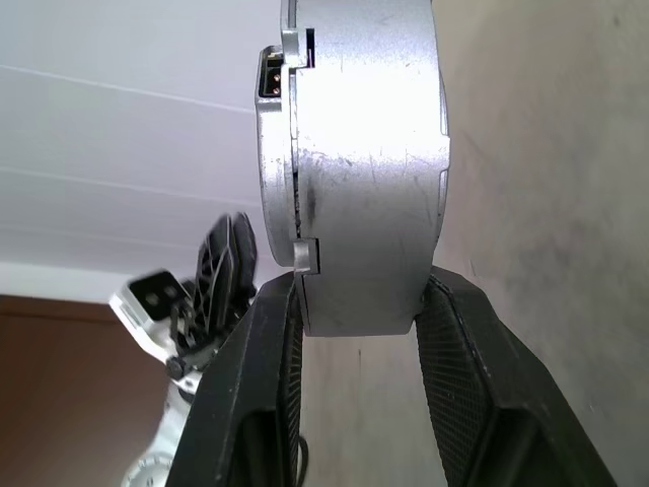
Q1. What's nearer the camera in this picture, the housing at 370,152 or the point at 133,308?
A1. The housing at 370,152.

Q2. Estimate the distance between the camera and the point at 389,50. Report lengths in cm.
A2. Approximately 7.8 cm.

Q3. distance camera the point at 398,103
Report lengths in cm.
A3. Approximately 7.6 cm.

